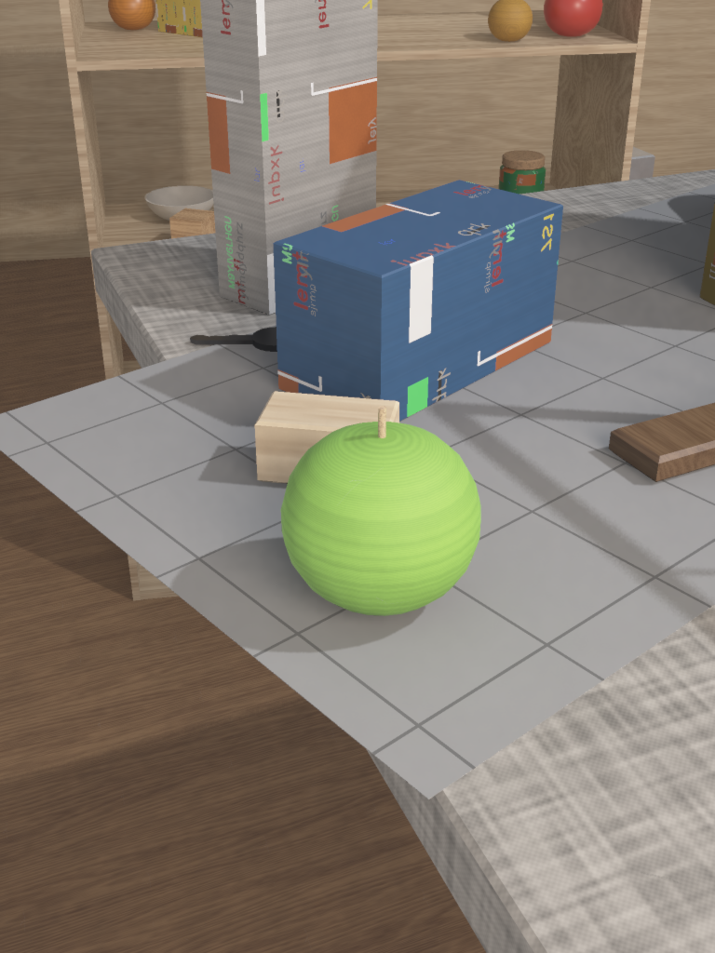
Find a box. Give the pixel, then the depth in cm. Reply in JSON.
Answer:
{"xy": [416, 295], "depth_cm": 47.6}

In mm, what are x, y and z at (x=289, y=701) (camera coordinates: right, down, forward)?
(-102, 334, 1696)

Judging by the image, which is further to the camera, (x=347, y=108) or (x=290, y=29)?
(x=347, y=108)

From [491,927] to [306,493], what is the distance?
136mm

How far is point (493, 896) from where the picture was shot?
11.31 inches

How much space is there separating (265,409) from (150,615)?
1481 millimetres

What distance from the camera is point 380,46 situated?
156.5cm

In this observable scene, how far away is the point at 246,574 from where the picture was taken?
40.0 centimetres

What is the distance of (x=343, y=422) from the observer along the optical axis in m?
0.440

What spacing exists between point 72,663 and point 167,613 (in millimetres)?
180

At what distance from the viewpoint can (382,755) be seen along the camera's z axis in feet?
1.062

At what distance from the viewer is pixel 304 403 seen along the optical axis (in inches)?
17.88

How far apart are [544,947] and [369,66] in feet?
1.516

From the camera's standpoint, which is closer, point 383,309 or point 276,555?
point 276,555

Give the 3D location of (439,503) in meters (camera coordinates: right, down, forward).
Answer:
(0.025, 0.008, 0.349)

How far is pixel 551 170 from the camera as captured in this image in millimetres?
1983

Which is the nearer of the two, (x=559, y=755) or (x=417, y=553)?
(x=559, y=755)

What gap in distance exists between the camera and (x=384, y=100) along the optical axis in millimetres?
3291
